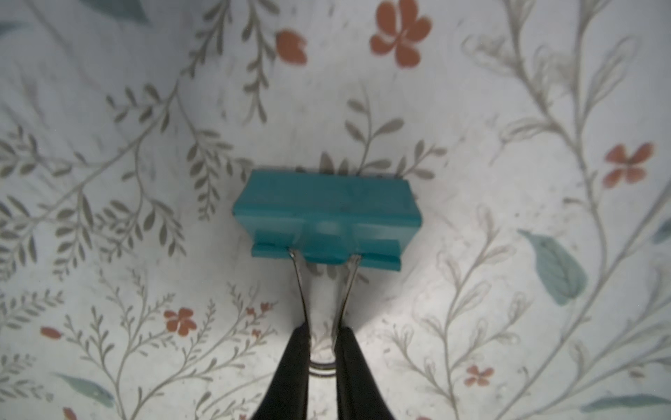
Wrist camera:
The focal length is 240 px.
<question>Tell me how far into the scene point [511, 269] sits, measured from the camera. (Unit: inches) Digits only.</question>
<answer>3.3</answer>
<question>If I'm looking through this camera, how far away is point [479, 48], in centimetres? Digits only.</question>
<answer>6.6</answer>
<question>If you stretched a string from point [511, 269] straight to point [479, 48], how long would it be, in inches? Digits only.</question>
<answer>2.7</answer>
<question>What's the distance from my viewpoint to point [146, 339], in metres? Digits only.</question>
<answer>0.104</answer>
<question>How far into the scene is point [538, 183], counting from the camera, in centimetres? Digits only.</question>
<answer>7.5</answer>
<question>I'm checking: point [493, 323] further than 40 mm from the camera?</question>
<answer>Yes</answer>
